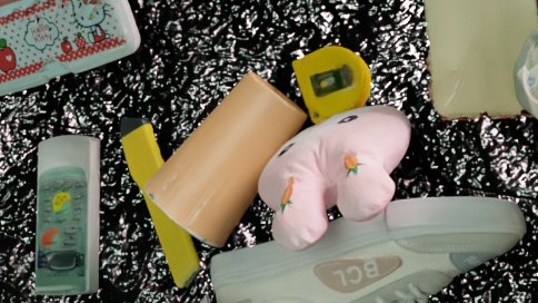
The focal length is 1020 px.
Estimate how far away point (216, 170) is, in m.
0.756
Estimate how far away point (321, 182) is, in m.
0.694
